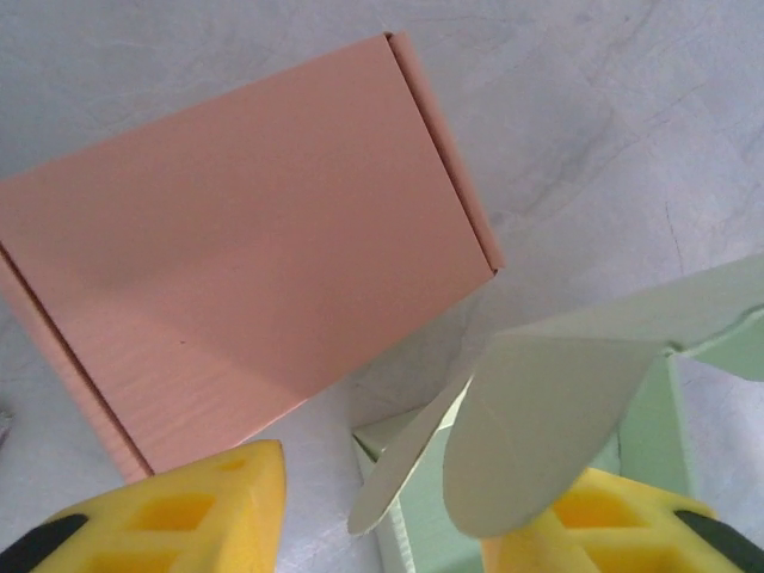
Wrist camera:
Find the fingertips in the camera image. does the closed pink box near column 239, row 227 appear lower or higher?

Higher.

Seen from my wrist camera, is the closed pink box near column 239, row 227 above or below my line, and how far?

0.024 m up.

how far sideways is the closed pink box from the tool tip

0.044 m left.

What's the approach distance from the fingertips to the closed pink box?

Roughly 0.077 m.

